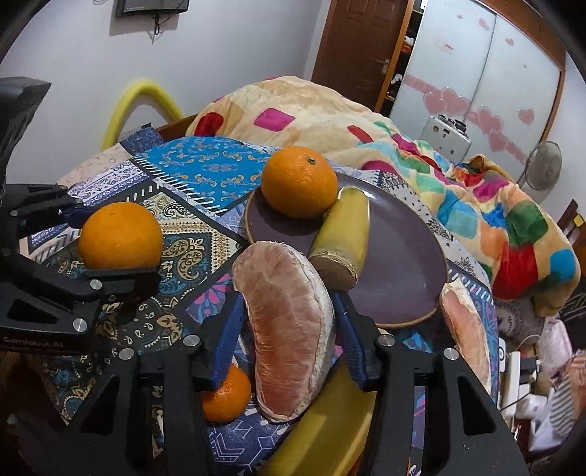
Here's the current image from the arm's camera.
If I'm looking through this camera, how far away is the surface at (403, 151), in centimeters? About 67.0 cm.
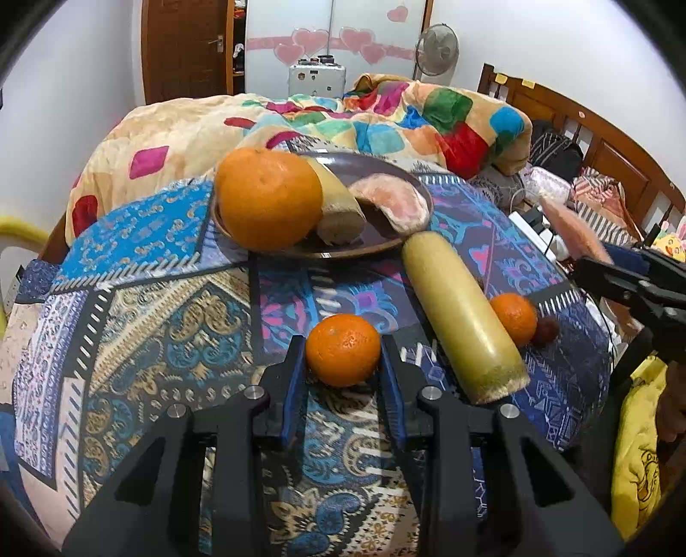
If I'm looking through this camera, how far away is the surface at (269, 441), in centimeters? About 6.3 cm.
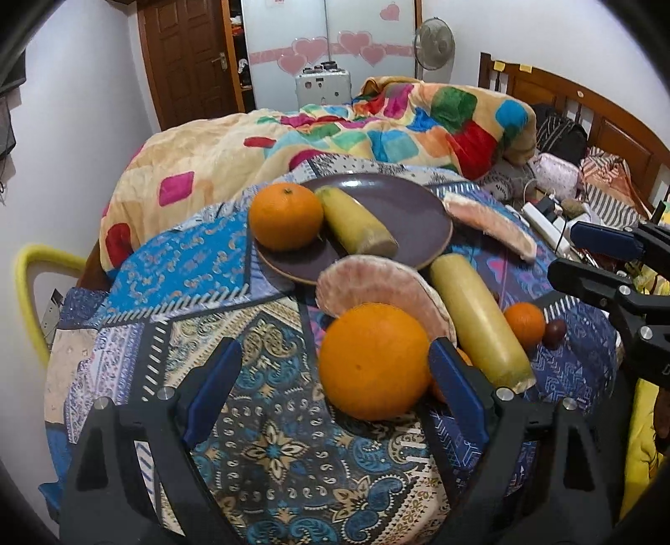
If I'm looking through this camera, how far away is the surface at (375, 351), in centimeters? About 11.7 cm.
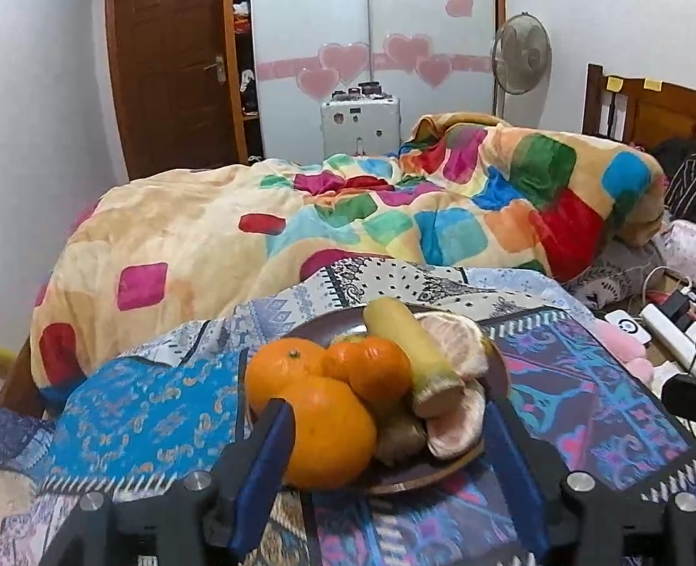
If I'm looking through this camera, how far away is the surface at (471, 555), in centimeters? About 16.6 cm.
